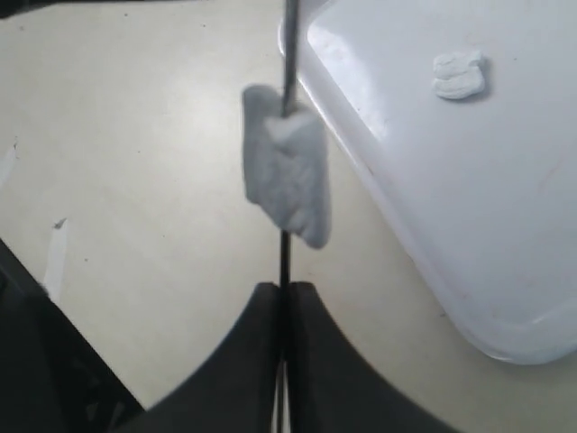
Say the depth of the tray seen at (469, 198). approx. 9.2 in
Say the depth of the spot at (160, 120). approx. 13.3 in
Say the depth of the spot at (67, 315). approx. 13.4 in
Say the depth of the spot at (69, 44). approx. 15.8 in
Say the depth of the spot at (122, 220). approx. 13.2 in
Say the depth of the spot at (453, 151). approx. 9.5 in
distance camera the spot at (493, 395) approx. 8.4 in
